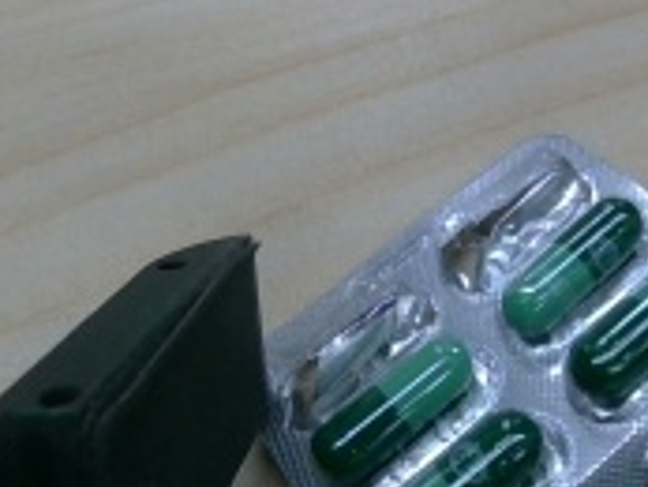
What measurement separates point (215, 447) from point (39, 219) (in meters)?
0.063

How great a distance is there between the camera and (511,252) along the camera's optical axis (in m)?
0.107

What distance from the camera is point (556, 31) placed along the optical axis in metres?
0.126

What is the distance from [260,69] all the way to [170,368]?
7.2 cm

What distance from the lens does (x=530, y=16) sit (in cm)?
12.8

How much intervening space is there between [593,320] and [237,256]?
0.147ft

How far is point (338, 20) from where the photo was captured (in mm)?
135

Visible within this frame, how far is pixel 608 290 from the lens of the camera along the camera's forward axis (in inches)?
3.96

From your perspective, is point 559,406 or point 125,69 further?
point 125,69

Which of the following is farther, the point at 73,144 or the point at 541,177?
the point at 73,144

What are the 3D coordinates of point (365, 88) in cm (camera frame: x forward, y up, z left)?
(12.9, 2.4, -0.7)

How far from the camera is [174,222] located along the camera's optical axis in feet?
0.416

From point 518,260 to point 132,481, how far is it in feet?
0.185

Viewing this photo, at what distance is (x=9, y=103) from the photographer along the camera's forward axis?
0.466 ft

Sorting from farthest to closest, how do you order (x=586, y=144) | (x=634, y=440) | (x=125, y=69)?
(x=125, y=69) > (x=586, y=144) > (x=634, y=440)

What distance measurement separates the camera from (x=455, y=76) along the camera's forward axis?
126 millimetres

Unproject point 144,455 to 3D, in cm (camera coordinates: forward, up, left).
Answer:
(7.1, -1.7, 1.4)

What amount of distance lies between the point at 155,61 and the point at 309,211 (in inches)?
1.52

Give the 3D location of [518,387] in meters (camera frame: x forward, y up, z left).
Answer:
(0.099, -0.018, -0.024)

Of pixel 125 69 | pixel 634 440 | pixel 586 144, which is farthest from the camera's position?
pixel 125 69

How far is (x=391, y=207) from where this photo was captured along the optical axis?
0.393 ft

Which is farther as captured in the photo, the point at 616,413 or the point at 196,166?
the point at 196,166

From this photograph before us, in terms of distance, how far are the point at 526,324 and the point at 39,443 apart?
0.189ft
